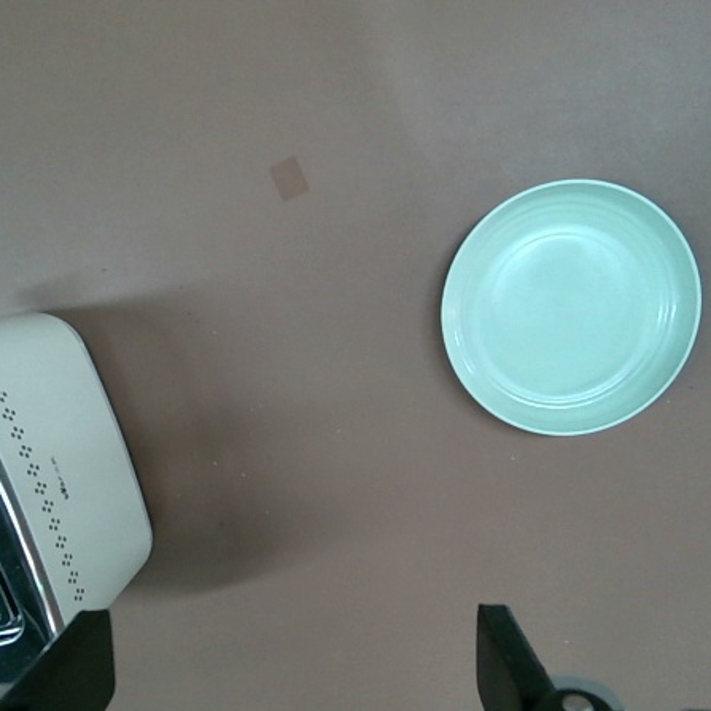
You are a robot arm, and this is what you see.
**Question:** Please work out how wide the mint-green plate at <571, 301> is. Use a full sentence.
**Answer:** The real width of the mint-green plate at <571, 301> is roughly 0.200 m.

